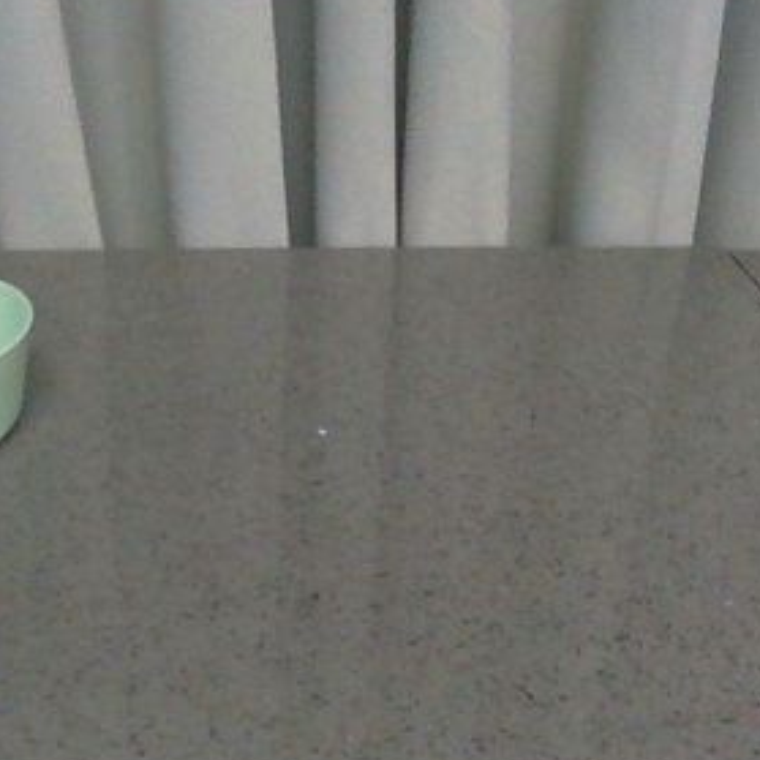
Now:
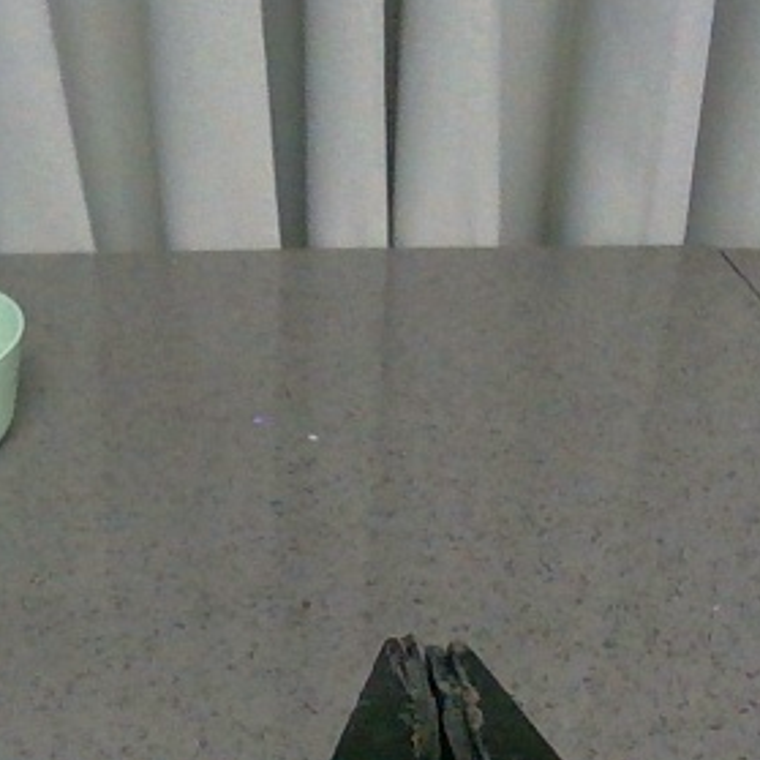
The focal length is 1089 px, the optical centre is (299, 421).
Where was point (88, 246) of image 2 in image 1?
[96, 243]
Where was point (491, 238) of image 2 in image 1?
[500, 238]
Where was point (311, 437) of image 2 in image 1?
[321, 431]
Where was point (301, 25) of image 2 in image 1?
[311, 24]
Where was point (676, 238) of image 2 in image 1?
[686, 240]
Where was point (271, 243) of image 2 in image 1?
[279, 242]
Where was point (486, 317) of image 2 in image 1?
[495, 316]
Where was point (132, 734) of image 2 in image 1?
[140, 722]
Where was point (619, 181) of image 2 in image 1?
[628, 182]
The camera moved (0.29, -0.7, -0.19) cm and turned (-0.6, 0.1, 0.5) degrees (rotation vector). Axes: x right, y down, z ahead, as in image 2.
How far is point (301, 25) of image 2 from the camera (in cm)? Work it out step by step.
In image 1: (311, 24)
Lens distortion: small
Corrected for the turn = (311, 24) rotated by (0.6, -0.1, -0.5) degrees = (306, 11)
Parallax in y = 11 − 25 = -14 px
Pixels from centre = 11 − 421 = -410 px
Depth = (focal length × move down − pixels from centre × move ahead) ÷ parallax = (1089 × (-0.7) − (-410) × (-0.19)) ÷ (-14) = (-762.3 − 77.9) ÷ (-14) = -840.2 ÷ (-14) = 60.0 cm
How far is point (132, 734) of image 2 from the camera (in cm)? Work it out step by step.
In image 1: (140, 722)
Lens distortion: small
Corrected for the turn = (140, 722) rotated by (0.6, -0.1, -0.5) degrees = (141, 711)
Parallax in y = 711 − 734 = -23 px
Pixels from centre = 711 − 421 = 290 px
Depth = (focal length × move down − pixels from centre × move ahead) ÷ parallax = (1089 × (-0.7) − 290 × (-0.19)) ÷ (-23) = (-762.3 − (-55.1)) ÷ (-23) = -707.2 ÷ (-23) = 30.7 cm
